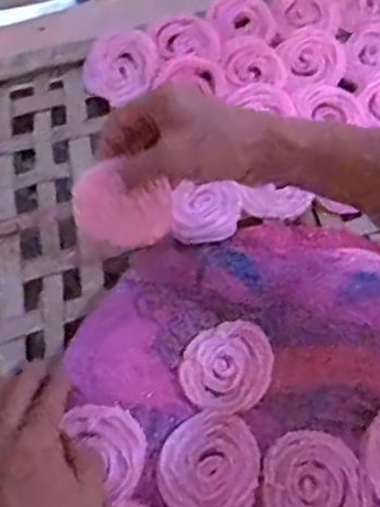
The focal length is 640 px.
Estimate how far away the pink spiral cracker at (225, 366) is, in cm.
50.3
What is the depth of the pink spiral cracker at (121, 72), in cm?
61.5
